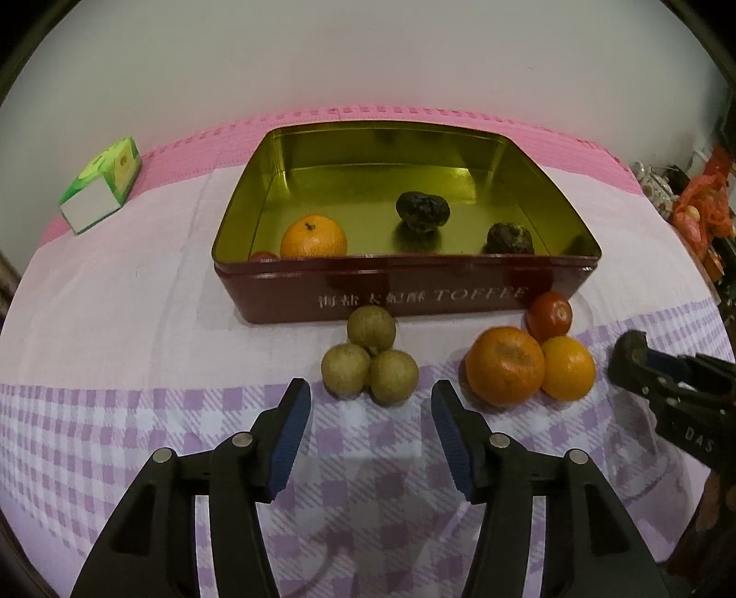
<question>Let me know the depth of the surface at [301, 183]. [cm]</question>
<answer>23.7 cm</answer>
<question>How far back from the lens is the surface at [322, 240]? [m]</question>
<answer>0.155 m</answer>
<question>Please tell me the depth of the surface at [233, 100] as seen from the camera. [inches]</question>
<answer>12.1 in</answer>
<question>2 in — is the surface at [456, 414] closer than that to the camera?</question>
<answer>No</answer>
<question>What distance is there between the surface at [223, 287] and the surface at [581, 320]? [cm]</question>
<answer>25.9 cm</answer>
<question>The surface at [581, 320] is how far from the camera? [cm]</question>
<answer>16.8 cm</answer>
